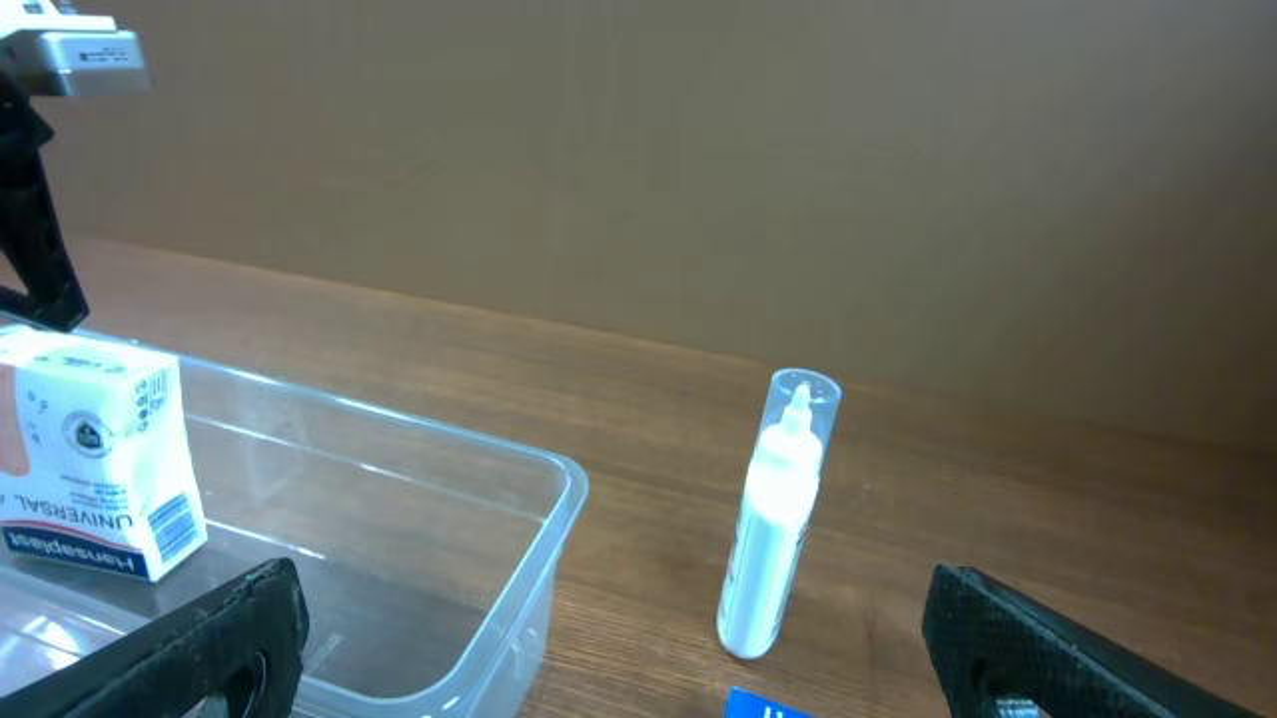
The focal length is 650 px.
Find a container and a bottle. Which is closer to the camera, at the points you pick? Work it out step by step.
Container: pixel (420, 511), depth ≈ 30.0 cm
Bottle: pixel (801, 411), depth ≈ 26.9 cm
Depths: 26.9 < 30.0
Answer: bottle
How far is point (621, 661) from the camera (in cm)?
30.1
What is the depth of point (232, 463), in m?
0.307
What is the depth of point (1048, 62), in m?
0.460
